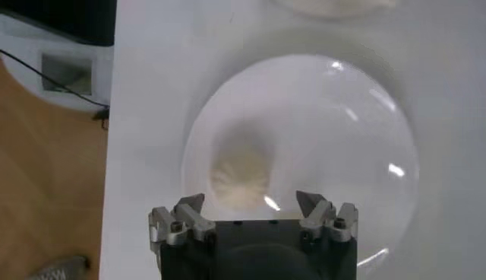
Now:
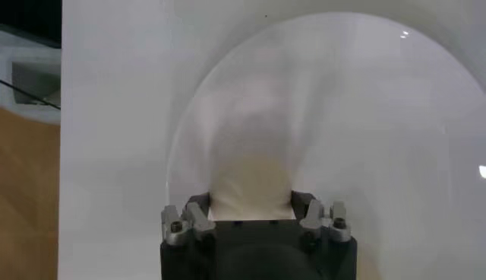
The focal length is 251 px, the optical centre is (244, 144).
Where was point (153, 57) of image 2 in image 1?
[175, 76]
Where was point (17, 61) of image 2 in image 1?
[46, 53]
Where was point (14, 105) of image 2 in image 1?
[41, 91]
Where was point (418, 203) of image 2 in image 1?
[358, 191]
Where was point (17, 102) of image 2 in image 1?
[44, 89]
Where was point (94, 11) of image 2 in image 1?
[136, 41]
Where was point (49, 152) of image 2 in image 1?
[67, 134]
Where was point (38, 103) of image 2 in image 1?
[63, 90]
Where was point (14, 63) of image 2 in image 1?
[43, 55]
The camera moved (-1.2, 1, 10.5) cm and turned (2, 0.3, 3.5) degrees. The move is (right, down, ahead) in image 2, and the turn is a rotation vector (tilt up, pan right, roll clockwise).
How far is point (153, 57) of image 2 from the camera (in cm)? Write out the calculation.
In image 1: (175, 76)
Lens distortion: small
Corrected for the turn = (175, 76) rotated by (-2, -0.3, -3.5) degrees = (170, 90)
Parallax in y = 90 − 57 = 33 px
Pixels from centre = 90 − 144 = -54 px
Depth = (focal length × move down − pixels from centre × move ahead) / parallax = (251 × 1 − (-54) × 10.5) / 33 = (251 − (-567)) / 33 = 818 / 33 = 24.8 cm
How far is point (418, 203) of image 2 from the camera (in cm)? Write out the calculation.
In image 1: (358, 191)
Lens distortion: small
Corrected for the turn = (358, 191) rotated by (-2, -0.3, -3.5) degrees = (360, 193)
Parallax in x = 360 − 418 = -58 px
Pixels from centre = 360 − 244 = 116 px
Depth = (focal length × move right − pixels from centre × move ahead) / parallax = (251 × (-1.2) − 116 × 10.5) / (-58) = (-301.2 − 1218) / (-58) = -1519.2 / (-58) = 26.2 cm
